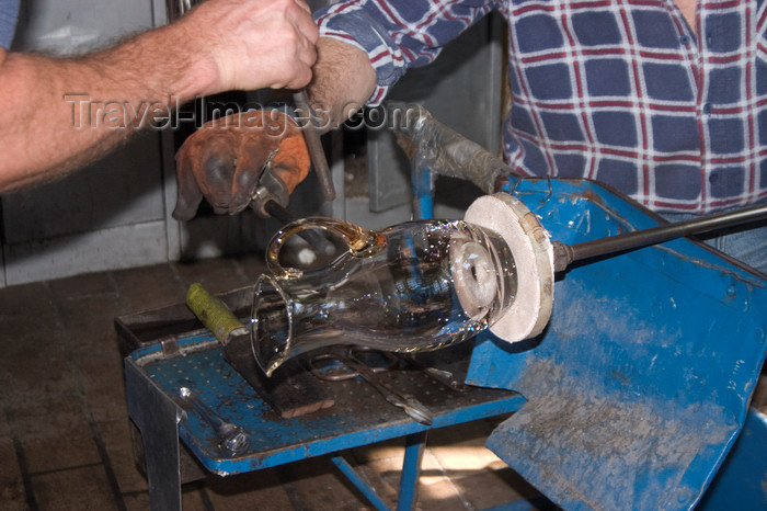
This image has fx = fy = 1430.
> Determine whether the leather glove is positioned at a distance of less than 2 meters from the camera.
Yes.
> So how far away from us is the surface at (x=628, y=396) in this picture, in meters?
Approximately 1.33 meters.
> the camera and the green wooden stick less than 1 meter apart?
No.
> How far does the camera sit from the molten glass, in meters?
Approximately 1.27 meters.
